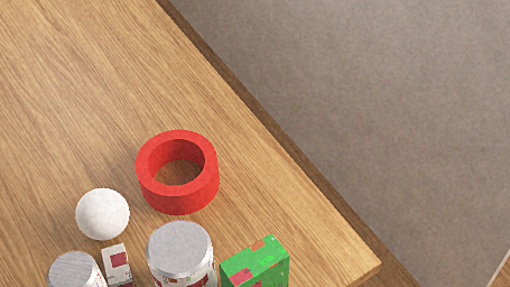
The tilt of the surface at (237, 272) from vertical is 90°.
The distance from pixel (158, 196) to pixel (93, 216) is 9 centimetres.
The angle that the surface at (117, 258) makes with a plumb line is 90°.
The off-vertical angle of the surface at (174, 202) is 0°.
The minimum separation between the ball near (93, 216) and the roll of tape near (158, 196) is 3 centimetres.
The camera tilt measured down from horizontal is 53°.
